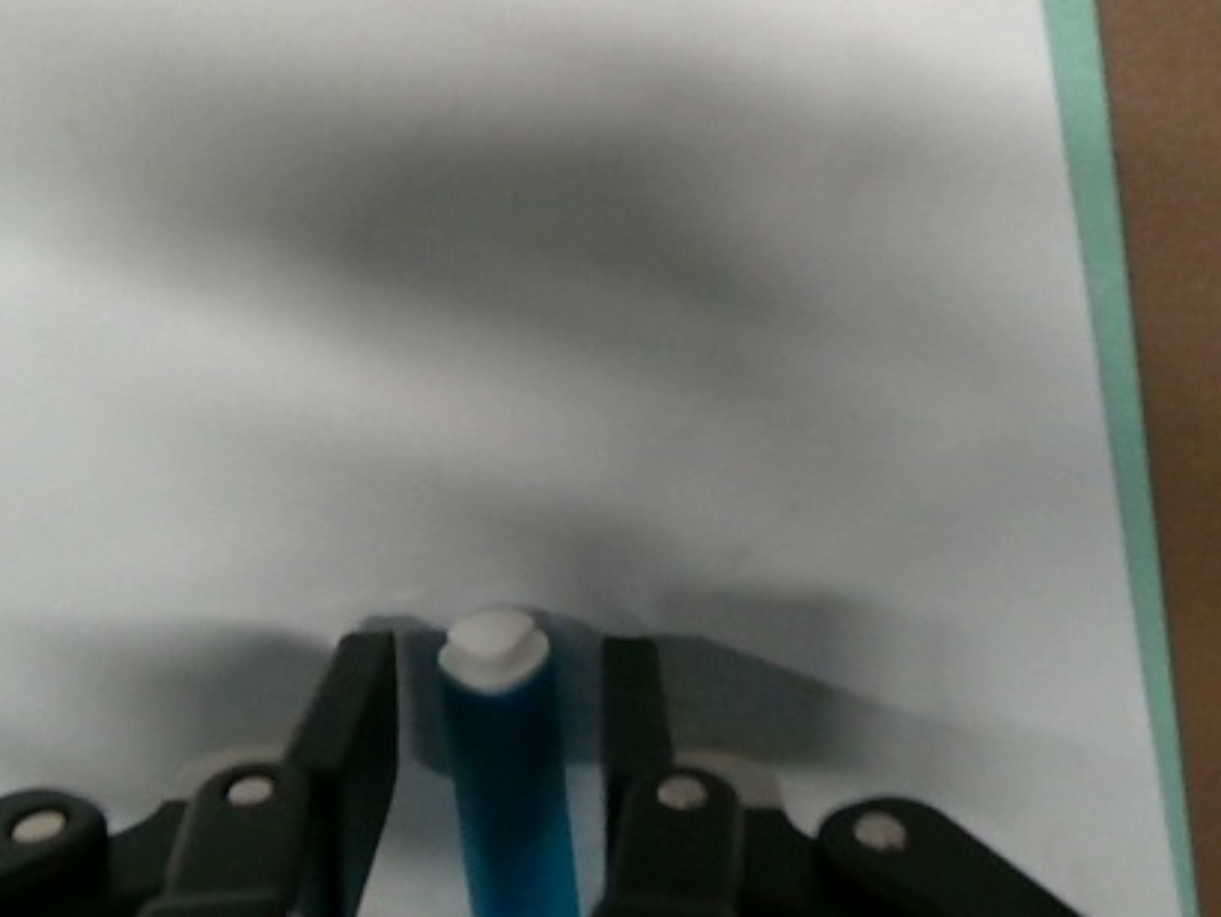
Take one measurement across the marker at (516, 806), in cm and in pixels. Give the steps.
Actual span ~ 1.5 cm
Opposite edges: (458, 811), (568, 802)
Span in pixels = sqrt((568 - 458)**2 + (811 - 802)**2) = 110 px
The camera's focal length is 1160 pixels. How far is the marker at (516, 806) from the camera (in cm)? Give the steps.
Depth = focal length * actual span / span in pixels = 1160 * 1.5 / 110 = 15.8 cm
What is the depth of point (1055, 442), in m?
0.158
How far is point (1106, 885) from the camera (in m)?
0.171
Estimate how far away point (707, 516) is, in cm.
16.1
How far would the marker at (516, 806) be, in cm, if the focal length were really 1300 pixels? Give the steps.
Depth = focal length * actual span / span in pixels = 1300 * 1.5 / 110 = 17.7 cm
